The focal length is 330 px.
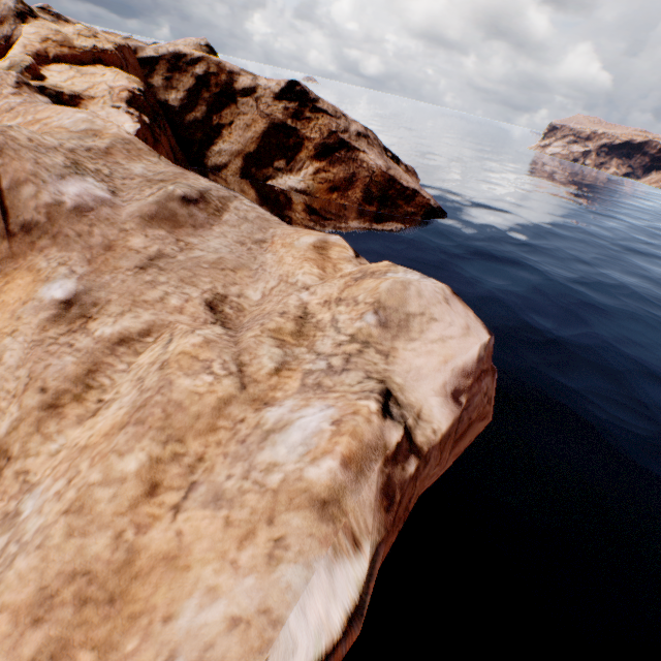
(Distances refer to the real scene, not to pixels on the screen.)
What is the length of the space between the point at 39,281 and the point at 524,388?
20388 mm

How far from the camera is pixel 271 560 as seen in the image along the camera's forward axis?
12.0ft

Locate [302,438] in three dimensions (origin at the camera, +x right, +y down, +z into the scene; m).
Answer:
(-0.39, 1.49, 4.57)

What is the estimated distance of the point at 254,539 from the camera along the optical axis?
12.6ft

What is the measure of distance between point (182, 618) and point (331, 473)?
213 cm

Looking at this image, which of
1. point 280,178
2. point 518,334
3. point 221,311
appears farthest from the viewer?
point 280,178

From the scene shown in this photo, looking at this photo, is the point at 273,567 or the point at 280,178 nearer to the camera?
the point at 273,567

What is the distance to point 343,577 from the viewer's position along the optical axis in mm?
3516

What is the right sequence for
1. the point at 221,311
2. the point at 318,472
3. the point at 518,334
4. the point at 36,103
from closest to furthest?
the point at 318,472, the point at 221,311, the point at 36,103, the point at 518,334

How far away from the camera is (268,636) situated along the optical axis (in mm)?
3238

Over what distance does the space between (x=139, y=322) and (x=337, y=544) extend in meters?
6.11

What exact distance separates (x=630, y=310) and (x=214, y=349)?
36241 millimetres

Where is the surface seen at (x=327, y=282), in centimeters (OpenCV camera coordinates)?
(-7, -122, 841)

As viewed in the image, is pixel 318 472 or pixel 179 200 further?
pixel 179 200

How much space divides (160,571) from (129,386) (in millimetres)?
3260

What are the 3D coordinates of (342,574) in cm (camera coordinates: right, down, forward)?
(13, 261, 353)

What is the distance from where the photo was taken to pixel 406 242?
31.2 meters

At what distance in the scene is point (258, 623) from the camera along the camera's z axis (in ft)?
10.9

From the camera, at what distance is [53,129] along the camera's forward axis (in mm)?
10961

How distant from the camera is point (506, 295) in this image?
86.1ft

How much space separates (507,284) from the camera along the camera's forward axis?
2808 cm

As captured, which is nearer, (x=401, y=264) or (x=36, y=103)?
(x=36, y=103)

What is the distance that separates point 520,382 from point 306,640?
18.4 m
